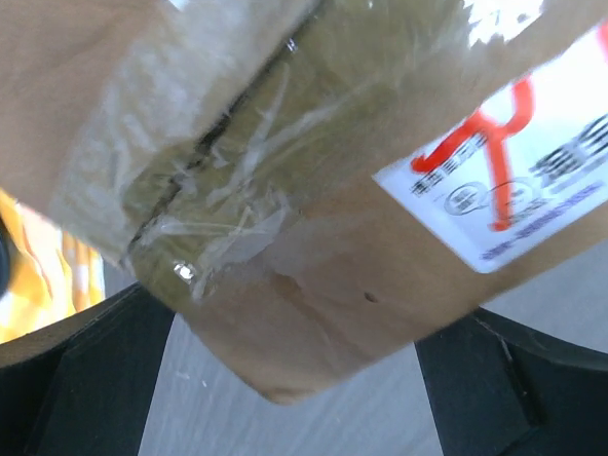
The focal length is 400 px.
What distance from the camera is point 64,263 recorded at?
0.23 meters

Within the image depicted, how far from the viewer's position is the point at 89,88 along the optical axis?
10.5 cm

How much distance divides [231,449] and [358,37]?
0.35 meters

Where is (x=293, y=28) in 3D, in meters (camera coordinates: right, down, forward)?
(-0.002, -0.045, 0.091)

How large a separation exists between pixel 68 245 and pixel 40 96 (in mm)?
143

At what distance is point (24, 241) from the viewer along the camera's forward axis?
0.743 ft

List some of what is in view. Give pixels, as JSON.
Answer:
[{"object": "box", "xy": [308, 190]}]

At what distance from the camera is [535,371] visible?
0.07m

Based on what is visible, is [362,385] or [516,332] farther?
[362,385]

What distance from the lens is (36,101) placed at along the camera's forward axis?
107 millimetres

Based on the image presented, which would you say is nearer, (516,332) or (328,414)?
(516,332)

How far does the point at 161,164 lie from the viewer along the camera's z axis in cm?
11.1

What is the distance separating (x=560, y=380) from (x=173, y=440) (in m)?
0.37

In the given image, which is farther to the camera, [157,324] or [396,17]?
[157,324]

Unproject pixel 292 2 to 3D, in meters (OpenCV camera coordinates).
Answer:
(-0.003, -0.049, 0.088)

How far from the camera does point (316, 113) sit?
0.10m

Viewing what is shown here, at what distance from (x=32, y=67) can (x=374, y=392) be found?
9.75 inches

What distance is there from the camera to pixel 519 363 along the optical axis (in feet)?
0.25
